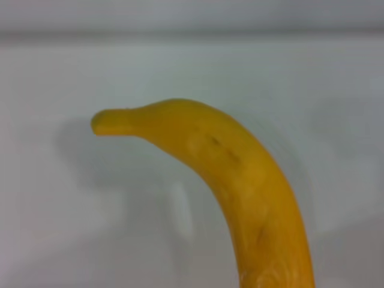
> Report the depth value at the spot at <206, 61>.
25.5 cm
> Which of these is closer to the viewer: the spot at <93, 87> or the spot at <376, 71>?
the spot at <93, 87>
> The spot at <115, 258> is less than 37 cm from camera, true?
yes
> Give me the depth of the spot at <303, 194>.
25.5 cm
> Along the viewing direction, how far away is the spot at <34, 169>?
22.8 cm
